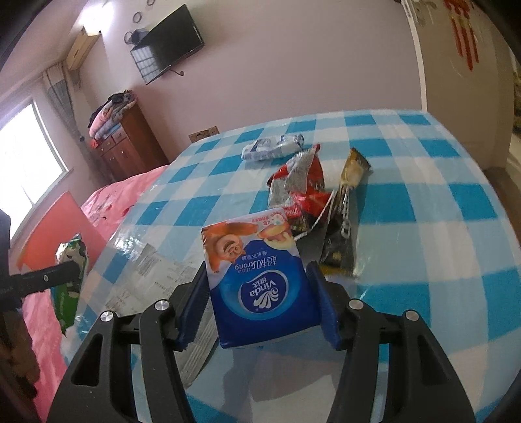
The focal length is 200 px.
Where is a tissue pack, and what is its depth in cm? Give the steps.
Position in the image: (257, 279)
Endpoints: (209, 289), (303, 266)
Apparent size = sqrt((303 - 209)**2 + (289 - 266)**2) = 97 px
Actual size ~ 4.9 cm
Distance = focal length * actual size / apparent size = 200 * 4.9 / 97 = 10.1 cm
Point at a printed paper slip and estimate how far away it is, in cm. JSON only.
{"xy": [156, 269], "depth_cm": 16.8}
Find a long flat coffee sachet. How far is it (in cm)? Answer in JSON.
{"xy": [345, 221], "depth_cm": 14.6}
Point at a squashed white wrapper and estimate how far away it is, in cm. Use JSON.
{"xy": [270, 148], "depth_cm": 27.8}
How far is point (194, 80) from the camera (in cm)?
127.9
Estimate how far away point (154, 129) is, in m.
1.773
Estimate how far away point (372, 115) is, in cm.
31.4
